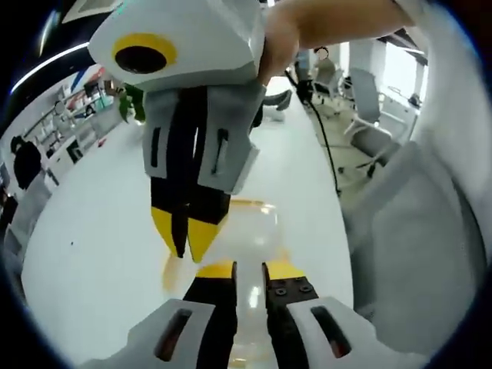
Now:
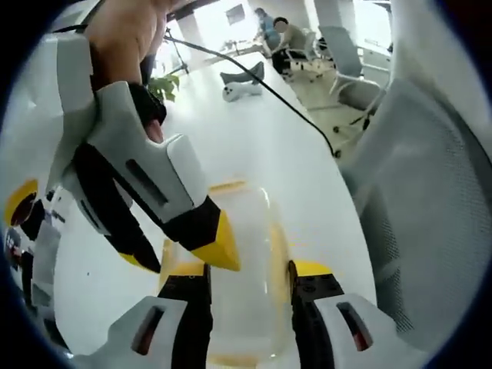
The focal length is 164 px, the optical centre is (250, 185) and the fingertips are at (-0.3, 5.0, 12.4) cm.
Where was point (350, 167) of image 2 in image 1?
[350, 210]
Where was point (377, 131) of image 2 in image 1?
[382, 183]
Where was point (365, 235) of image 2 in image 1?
[352, 270]
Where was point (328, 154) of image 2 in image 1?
[333, 191]
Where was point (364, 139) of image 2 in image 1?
[370, 188]
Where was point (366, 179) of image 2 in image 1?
[363, 223]
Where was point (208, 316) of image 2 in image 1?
[234, 319]
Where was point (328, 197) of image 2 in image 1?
[327, 231]
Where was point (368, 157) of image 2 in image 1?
[369, 205]
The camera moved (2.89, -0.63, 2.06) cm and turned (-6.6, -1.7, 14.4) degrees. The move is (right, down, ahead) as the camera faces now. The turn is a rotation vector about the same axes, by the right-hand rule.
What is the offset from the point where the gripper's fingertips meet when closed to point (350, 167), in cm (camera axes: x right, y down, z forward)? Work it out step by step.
In image 1: (350, 210)
Lens distortion: too large to triangulate
Depth ≈ 22.3 cm
Right of the camera ≈ 15.8 cm
Down from the camera ≈ -2.8 cm
Offset = (right, down, depth) − fingertips = (15.8, -2.8, 22.3) − (-0.3, 5.0, 12.4) = (16.1, -7.8, 9.9) cm
Would closing now pinch that exact spot? no
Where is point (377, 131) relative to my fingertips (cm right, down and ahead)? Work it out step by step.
In image 1: (382, 183)
Lens distortion: too large to triangulate
Depth ≈ 16.1 cm
Right of the camera ≈ 17.0 cm
Down from the camera ≈ -7.2 cm
Offset = (right, down, depth) − fingertips = (17.0, -7.2, 16.1) − (-0.3, 5.0, 12.4) = (17.3, -12.2, 3.7) cm
Would closing now pinch that exact spot? no
